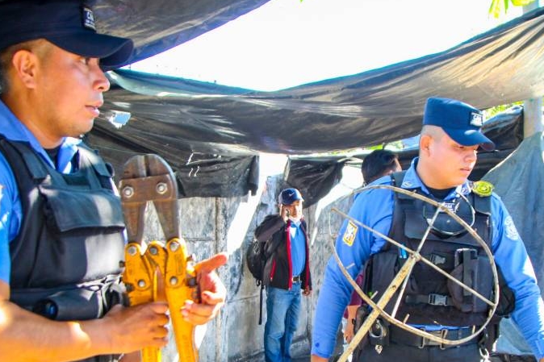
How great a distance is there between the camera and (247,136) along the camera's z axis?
5126 millimetres

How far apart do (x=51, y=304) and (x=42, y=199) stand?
28cm

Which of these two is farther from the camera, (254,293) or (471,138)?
(254,293)

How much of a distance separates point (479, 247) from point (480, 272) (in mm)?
116

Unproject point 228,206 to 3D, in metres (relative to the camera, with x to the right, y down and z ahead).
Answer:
(-0.52, 0.31, 8.06)

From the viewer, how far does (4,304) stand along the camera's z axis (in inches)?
64.1

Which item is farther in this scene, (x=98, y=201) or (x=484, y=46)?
(x=484, y=46)

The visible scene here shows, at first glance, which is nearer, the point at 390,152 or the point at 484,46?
the point at 484,46

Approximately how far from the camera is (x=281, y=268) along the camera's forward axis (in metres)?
7.86

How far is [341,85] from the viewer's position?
13.7 feet

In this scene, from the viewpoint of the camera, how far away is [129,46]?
2.31 m

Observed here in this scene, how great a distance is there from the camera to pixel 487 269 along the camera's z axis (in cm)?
289

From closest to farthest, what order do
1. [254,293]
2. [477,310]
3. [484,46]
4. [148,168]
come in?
[148,168] → [477,310] → [484,46] → [254,293]

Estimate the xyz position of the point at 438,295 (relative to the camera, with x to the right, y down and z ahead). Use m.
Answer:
(0.71, 0.49, 2.83)

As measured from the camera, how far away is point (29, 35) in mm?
2024

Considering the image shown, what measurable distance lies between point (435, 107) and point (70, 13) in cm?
176

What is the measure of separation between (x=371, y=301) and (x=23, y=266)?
1357mm

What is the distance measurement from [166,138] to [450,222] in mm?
3014

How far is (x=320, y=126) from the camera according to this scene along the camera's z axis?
506cm

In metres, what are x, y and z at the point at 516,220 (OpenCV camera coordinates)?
(1.89, 0.30, 5.12)

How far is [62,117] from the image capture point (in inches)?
79.1

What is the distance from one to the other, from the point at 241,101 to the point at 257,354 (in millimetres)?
5139

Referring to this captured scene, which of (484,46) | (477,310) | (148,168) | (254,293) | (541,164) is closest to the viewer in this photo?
(148,168)
